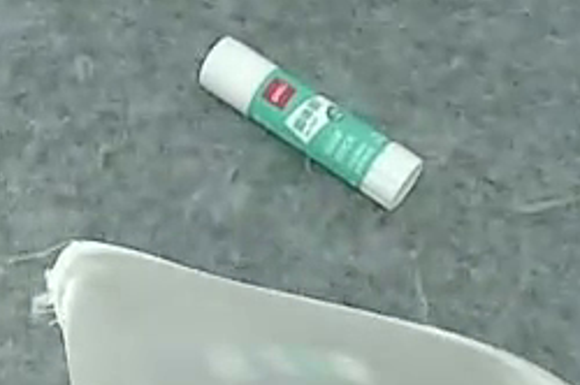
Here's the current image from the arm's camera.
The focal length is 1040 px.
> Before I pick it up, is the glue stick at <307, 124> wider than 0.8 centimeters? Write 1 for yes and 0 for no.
1
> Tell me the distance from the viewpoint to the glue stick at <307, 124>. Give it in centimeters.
approximately 32.3 centimeters
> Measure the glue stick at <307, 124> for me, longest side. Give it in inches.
approximately 3.2 inches
